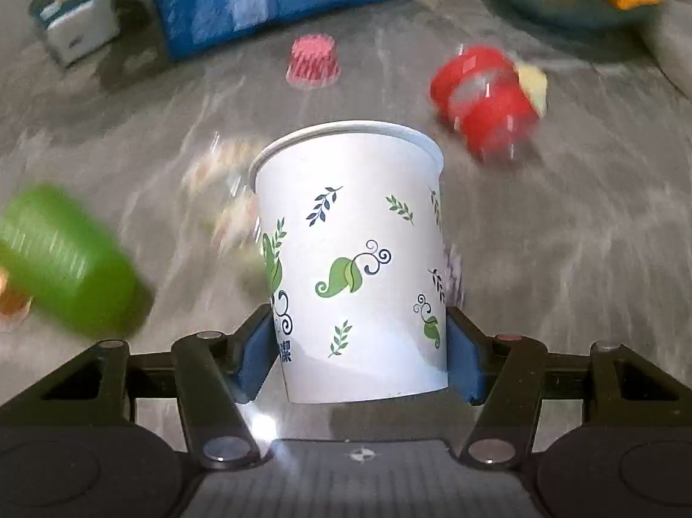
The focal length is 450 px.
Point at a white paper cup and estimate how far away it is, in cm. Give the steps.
Position in the image: (349, 206)
Edges: (344, 121), (359, 400)
Size in pixels = √((359 - 344)² + (400 - 121)²) = 279 px
True size ≈ 8.1 cm
Depth = focal length × true size / size in pixels = 450 × 8.1 / 279 = 13.1 cm
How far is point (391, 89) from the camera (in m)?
0.39
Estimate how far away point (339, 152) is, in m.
0.13
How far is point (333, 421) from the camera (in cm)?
21.9
